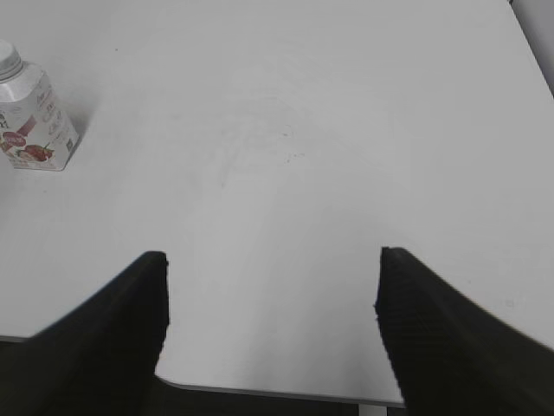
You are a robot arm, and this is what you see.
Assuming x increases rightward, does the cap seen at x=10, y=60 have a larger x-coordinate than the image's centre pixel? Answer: no
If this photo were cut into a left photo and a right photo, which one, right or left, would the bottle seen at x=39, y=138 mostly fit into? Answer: left
